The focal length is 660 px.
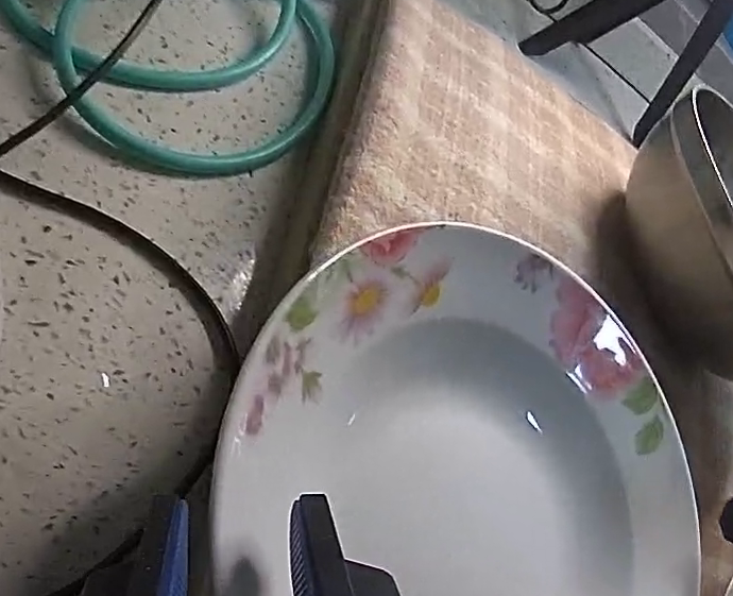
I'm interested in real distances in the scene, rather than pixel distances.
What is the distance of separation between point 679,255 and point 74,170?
231 mm

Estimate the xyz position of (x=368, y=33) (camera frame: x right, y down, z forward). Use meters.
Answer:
(0.004, -0.112, 0.263)

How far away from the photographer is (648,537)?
200mm

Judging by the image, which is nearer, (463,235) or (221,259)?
(463,235)

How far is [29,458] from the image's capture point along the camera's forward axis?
152 mm

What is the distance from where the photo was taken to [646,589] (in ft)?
0.632

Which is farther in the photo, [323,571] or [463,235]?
[463,235]

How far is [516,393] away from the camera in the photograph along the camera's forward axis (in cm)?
20.2

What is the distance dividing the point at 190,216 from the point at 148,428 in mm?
75

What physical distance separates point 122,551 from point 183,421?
42 millimetres

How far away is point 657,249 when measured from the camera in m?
0.261

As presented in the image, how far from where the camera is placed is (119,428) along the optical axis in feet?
0.555

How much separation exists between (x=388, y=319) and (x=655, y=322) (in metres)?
0.180

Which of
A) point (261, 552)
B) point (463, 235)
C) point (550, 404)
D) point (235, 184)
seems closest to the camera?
point (261, 552)

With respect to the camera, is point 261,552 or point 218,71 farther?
point 218,71

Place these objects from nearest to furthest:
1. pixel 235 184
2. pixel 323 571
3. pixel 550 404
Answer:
1. pixel 323 571
2. pixel 550 404
3. pixel 235 184

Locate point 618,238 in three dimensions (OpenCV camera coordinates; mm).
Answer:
(124, -30, 303)

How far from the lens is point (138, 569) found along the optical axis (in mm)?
88

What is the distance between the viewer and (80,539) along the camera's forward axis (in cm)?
15.1

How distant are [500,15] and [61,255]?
35.1 centimetres

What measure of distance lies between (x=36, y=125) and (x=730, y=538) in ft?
0.832

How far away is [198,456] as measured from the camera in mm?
179

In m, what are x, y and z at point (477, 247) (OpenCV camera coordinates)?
(0.033, -0.015, 0.190)
